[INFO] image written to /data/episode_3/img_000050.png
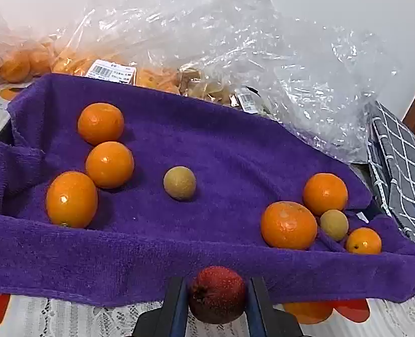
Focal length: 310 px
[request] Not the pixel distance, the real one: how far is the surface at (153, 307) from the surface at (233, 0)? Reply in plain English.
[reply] The surface at (233, 0) lies at a distance from the surface at (153, 307) of about 434 mm.
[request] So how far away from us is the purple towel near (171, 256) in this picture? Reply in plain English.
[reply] The purple towel near (171, 256) appears at a camera distance of 145 mm.
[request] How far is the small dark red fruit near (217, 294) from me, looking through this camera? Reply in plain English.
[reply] The distance between the lens and the small dark red fruit near (217, 294) is 109 mm.
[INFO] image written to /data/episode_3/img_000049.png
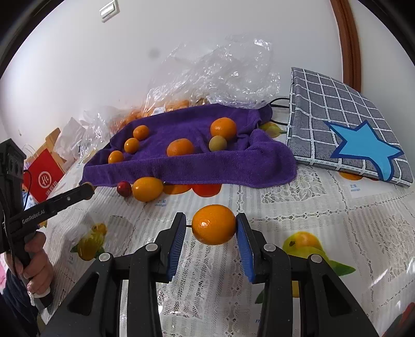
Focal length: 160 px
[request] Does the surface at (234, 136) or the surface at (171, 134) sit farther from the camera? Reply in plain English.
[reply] Between the surface at (234, 136) and the surface at (171, 134), the greater distance from the camera belongs to the surface at (171, 134).
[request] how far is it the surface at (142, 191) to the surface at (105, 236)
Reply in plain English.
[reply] The 3D distance between the surface at (142, 191) and the surface at (105, 236) comes to 84 mm.
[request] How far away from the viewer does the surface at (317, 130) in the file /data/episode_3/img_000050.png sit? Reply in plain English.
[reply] The range from the camera to the surface at (317, 130) in the file /data/episode_3/img_000050.png is 367 mm.
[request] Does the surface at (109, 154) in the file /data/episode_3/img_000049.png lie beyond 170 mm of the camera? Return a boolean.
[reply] True
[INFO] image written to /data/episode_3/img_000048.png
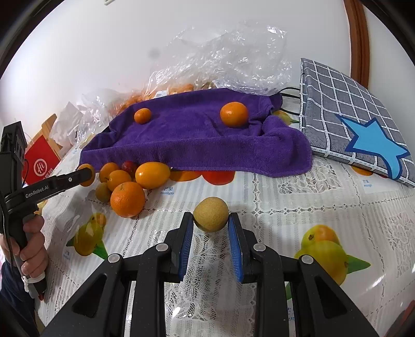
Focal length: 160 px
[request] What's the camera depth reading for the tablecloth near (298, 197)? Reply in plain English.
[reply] By my estimate, the tablecloth near (298, 197) is 142 mm from the camera.
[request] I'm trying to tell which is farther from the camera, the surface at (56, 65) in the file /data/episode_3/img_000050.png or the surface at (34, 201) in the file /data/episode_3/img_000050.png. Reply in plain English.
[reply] Of the two, the surface at (56, 65) in the file /data/episode_3/img_000050.png and the surface at (34, 201) in the file /data/episode_3/img_000050.png, the farther is the surface at (56, 65) in the file /data/episode_3/img_000050.png.
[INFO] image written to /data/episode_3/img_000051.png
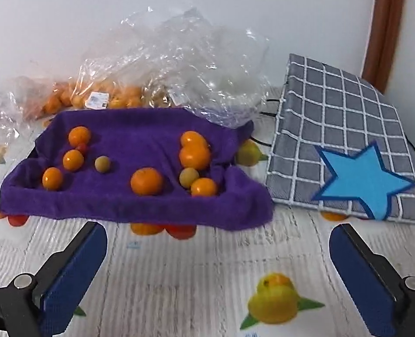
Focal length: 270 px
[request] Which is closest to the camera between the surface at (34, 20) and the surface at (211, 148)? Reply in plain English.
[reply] From the camera's viewpoint, the closer of the surface at (34, 20) and the surface at (211, 148) is the surface at (211, 148).
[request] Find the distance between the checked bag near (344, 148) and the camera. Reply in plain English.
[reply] The camera is separated from the checked bag near (344, 148) by 388 mm.
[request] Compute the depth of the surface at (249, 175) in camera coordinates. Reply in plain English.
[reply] The distance from the camera to the surface at (249, 175) is 392 mm.
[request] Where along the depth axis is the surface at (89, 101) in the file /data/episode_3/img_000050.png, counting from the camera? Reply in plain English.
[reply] The estimated depth of the surface at (89, 101) in the file /data/episode_3/img_000050.png from the camera is 285 mm.
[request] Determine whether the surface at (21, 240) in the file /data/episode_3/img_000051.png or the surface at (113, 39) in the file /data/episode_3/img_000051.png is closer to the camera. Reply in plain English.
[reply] In the comparison between the surface at (21, 240) in the file /data/episode_3/img_000051.png and the surface at (113, 39) in the file /data/episode_3/img_000051.png, the closer to the camera is the surface at (21, 240) in the file /data/episode_3/img_000051.png.
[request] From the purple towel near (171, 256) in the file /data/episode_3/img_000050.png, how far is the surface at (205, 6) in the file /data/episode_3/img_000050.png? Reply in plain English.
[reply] Straight-line distance, the purple towel near (171, 256) in the file /data/episode_3/img_000050.png to the surface at (205, 6) in the file /data/episode_3/img_000050.png: 373 mm.
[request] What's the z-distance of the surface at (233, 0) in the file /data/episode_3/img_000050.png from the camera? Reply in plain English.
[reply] The camera is separated from the surface at (233, 0) in the file /data/episode_3/img_000050.png by 423 mm.
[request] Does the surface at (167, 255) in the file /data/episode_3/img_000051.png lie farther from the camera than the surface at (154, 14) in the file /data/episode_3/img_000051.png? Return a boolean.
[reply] False
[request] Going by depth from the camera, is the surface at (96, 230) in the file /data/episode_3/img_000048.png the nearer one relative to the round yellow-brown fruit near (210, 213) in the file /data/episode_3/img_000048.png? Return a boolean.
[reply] False
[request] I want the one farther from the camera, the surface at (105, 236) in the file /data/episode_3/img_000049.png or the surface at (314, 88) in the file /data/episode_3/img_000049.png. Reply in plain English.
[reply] Comparing the surface at (105, 236) in the file /data/episode_3/img_000049.png with the surface at (314, 88) in the file /data/episode_3/img_000049.png, the object at greater depth is the surface at (314, 88) in the file /data/episode_3/img_000049.png.
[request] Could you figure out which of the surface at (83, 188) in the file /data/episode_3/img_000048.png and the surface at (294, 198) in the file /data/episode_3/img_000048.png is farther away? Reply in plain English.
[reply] Of the two, the surface at (83, 188) in the file /data/episode_3/img_000048.png and the surface at (294, 198) in the file /data/episode_3/img_000048.png, the farther is the surface at (83, 188) in the file /data/episode_3/img_000048.png.
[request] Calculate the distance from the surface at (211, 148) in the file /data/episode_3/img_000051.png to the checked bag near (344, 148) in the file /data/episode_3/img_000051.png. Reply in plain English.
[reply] The direct distance between the surface at (211, 148) in the file /data/episode_3/img_000051.png and the checked bag near (344, 148) in the file /data/episode_3/img_000051.png works out to 214 mm.
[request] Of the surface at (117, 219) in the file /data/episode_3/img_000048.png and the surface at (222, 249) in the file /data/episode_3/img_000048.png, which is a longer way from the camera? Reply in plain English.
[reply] Of the surface at (117, 219) in the file /data/episode_3/img_000048.png and the surface at (222, 249) in the file /data/episode_3/img_000048.png, the one farther from the camera is the surface at (117, 219) in the file /data/episode_3/img_000048.png.
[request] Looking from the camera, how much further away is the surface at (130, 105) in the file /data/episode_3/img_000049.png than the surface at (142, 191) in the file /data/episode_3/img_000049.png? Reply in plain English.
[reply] Compared with the surface at (142, 191) in the file /data/episode_3/img_000049.png, the surface at (130, 105) in the file /data/episode_3/img_000049.png is farther from the lens by 355 mm.
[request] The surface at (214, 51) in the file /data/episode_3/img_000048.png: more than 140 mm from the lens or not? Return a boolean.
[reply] True
